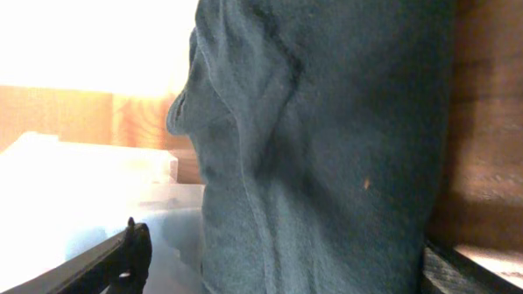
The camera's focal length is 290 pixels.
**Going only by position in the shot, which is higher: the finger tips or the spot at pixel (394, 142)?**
the spot at pixel (394, 142)

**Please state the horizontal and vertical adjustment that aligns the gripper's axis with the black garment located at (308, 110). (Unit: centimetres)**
right 1.1 cm; up 3.9 cm

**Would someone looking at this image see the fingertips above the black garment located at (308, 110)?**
no

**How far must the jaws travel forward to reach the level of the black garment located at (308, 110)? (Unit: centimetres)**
2.6 cm

